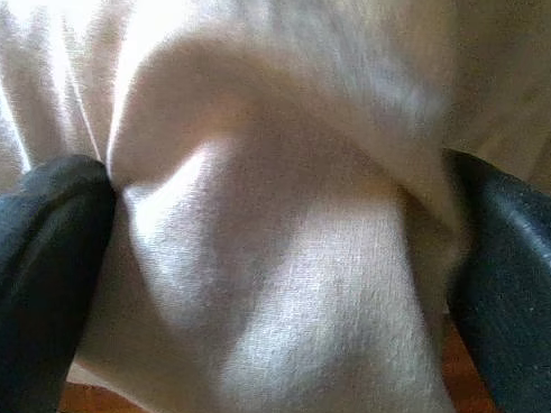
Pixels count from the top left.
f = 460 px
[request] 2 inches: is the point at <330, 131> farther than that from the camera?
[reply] yes
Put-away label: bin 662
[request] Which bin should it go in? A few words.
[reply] Bin 662
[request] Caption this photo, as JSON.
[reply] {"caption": "Pale, creased fabric between two dark gripper fingers"}
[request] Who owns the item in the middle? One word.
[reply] Unknown
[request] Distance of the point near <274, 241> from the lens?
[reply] 3.1 inches
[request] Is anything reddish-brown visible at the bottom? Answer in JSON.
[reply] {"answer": "yes"}
